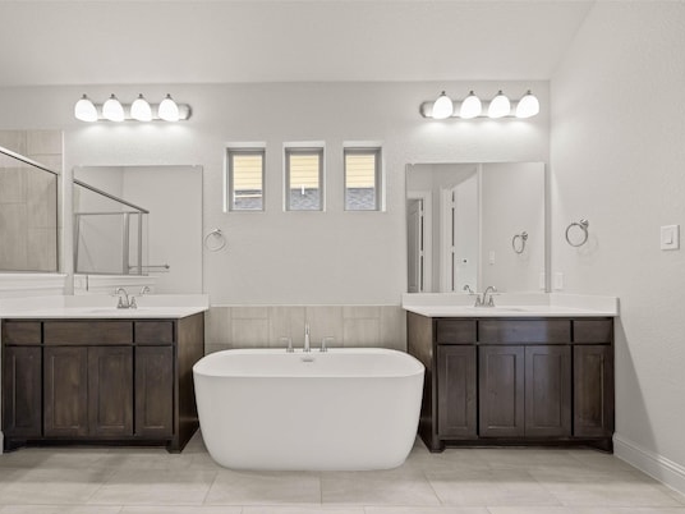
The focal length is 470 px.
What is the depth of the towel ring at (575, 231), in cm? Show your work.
Edges: (579, 220), (579, 247)
Physical span ≈ 17.2 cm
Span in the image = 247 - 220 = 27 px
Depth = focal length * physical span / span in the image = 470 * 17.2 / 27 = 299.4 cm
